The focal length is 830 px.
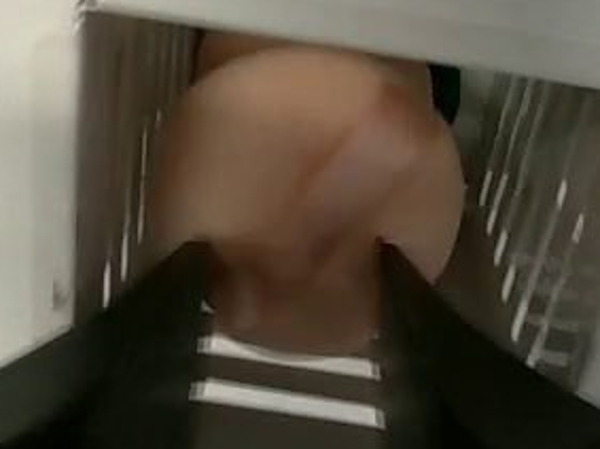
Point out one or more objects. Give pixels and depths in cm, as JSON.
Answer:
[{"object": "peach disc", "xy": [314, 166], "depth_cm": 12.8}]

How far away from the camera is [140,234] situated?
142 mm

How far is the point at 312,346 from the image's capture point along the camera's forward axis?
0.14 metres

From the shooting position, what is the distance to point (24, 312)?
0.400 ft

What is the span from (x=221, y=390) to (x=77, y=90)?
0.07 metres

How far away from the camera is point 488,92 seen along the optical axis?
0.21 meters

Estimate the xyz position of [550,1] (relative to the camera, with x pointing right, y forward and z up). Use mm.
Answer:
(29, 93, 26)

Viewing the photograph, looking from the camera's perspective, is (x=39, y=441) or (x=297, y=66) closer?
(x=39, y=441)

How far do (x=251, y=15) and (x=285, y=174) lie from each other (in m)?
0.04

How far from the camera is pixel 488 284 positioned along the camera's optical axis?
0.578 ft

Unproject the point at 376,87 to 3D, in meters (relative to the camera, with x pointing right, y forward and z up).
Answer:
(0.012, 0.127, 0.021)

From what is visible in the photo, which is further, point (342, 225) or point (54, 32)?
point (342, 225)

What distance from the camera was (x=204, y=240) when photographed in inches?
5.35

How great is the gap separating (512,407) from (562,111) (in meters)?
0.08

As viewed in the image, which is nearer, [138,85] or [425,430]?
[425,430]

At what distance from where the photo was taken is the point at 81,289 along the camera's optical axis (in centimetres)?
12.2

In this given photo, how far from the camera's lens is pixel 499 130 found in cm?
19.4
